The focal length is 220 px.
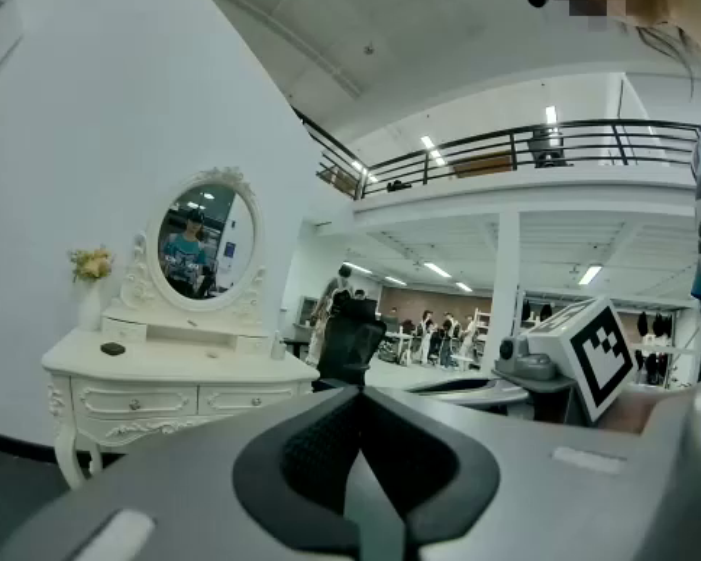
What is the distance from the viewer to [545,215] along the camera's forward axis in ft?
5.888

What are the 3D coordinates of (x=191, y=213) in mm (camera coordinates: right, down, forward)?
(-744, -315, 887)

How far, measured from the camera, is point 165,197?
30.07 inches

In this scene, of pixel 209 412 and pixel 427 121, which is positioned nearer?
pixel 209 412

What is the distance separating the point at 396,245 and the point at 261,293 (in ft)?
11.714

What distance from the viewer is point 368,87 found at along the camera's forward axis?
3.471 meters

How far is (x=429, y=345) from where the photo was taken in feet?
19.069

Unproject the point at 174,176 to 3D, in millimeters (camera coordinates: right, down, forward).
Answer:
(-789, -470, 785)

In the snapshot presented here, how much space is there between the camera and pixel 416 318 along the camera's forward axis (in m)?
5.620

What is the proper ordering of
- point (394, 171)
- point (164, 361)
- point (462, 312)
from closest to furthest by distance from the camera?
point (164, 361) → point (394, 171) → point (462, 312)

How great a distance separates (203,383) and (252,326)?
0.505 metres

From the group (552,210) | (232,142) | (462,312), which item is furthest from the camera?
(462,312)

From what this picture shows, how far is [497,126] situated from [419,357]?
5.808 meters

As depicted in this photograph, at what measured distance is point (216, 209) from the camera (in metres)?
0.967

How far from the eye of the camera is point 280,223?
1.201 metres

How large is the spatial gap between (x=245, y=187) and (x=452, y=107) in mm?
4849

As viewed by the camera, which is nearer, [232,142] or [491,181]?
[232,142]

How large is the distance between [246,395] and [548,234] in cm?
328.6

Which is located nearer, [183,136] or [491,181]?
[183,136]

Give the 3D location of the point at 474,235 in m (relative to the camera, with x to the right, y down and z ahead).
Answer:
(1.856, -0.686, 2.996)

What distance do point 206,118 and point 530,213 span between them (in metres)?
2.804

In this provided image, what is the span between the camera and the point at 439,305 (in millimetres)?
5525

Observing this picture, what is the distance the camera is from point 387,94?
132.43 inches
